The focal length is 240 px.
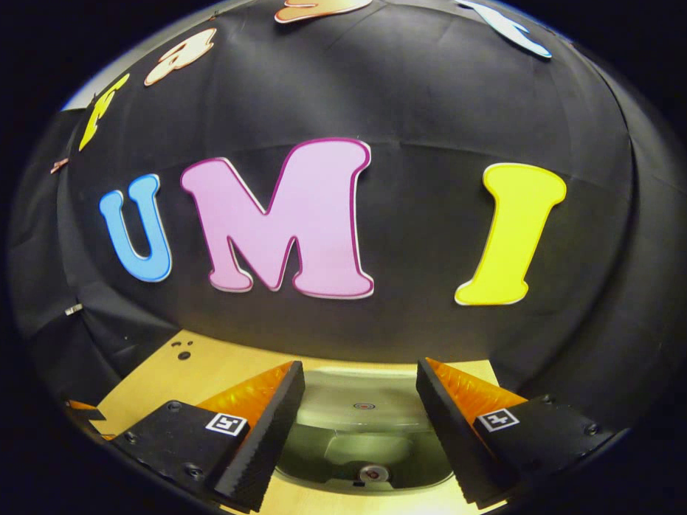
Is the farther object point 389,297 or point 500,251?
point 389,297

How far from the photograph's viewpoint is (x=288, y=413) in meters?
0.096

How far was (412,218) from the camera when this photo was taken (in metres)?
0.329

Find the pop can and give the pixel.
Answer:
(372, 474)

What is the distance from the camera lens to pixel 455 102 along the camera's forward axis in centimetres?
23.3

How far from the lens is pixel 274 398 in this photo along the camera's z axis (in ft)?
0.301

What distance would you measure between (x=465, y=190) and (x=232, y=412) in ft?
1.188

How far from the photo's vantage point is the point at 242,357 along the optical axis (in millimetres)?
638

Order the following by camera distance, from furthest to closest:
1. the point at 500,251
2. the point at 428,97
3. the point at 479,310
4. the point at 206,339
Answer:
1. the point at 206,339
2. the point at 479,310
3. the point at 500,251
4. the point at 428,97

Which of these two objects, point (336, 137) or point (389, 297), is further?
point (389, 297)

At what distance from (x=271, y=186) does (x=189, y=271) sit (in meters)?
0.313

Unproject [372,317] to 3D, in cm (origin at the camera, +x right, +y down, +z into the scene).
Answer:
(5.6, 13.3, 44.7)

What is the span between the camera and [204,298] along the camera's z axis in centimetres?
50.8

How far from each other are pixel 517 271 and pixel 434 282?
0.521 ft

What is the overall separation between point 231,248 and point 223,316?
257 mm

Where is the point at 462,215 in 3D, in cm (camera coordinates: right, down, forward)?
(17.3, -7.2, 31.1)

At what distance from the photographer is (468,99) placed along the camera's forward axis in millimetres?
224

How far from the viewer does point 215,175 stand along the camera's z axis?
33.7 centimetres

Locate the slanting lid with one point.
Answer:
[363,393]
